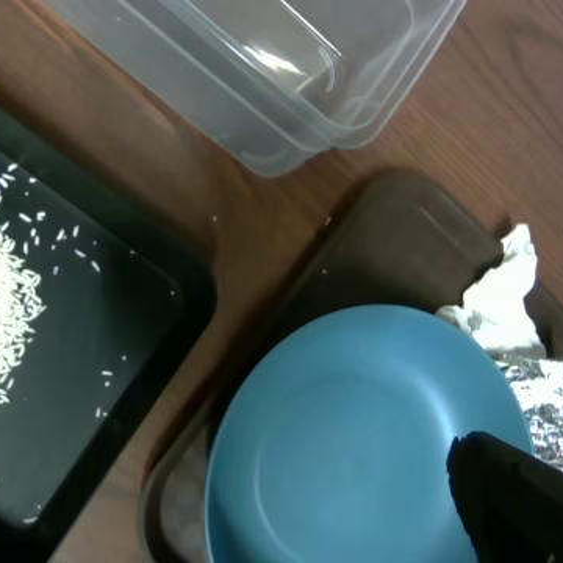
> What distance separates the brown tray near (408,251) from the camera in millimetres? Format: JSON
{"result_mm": 348}
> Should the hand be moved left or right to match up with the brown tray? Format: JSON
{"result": "right"}
